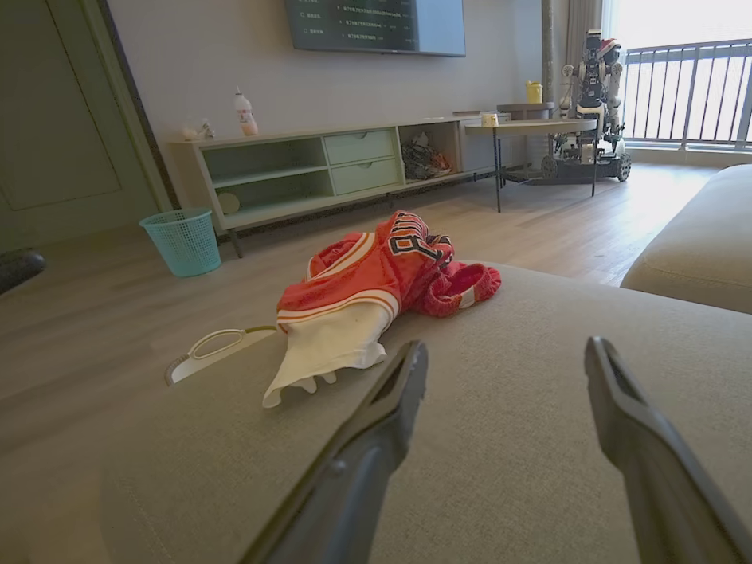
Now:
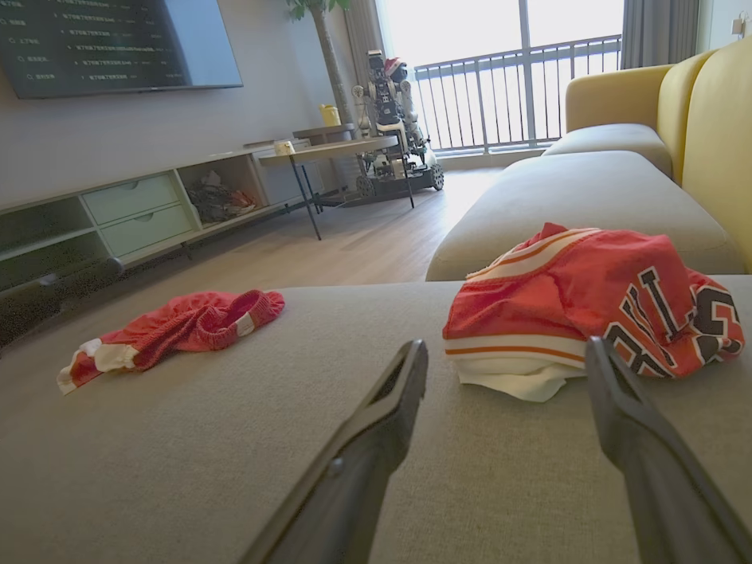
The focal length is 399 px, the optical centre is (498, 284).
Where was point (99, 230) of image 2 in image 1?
[330, 169]
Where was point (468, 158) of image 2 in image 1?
[660, 151]
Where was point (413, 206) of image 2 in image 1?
[592, 194]
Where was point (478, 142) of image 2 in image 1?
[676, 136]
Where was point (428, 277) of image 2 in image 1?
[627, 282]
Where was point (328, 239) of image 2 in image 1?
[507, 213]
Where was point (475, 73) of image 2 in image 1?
[693, 61]
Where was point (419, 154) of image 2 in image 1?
[611, 142]
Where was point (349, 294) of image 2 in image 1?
[565, 289]
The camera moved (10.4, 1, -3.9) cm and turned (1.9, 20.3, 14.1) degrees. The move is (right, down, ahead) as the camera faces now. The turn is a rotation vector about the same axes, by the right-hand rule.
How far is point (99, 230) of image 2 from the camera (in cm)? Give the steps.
Same point in image 1: (330, 169)
Lens distortion: too large to triangulate
Depth by eye ≈ 171.3 cm
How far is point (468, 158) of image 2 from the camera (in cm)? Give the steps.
Same point in image 1: (660, 151)
Lens distortion: small
Corrected for the turn = (660, 151) rotated by (-1.9, -20.3, -14.1) degrees = (479, 157)
Disparity in x = 479 - 468 = 11 px
Pixels from centre = 479 - 498 = -19 px
Depth = (focal length * move right - pixels from centre * move ahead) / disparity = (399 * 10.4 - (-19) * (-3.9)) / 11 = (4149.6 - 74.1) / 11 = 4075.5 / 11 = 370.5 cm
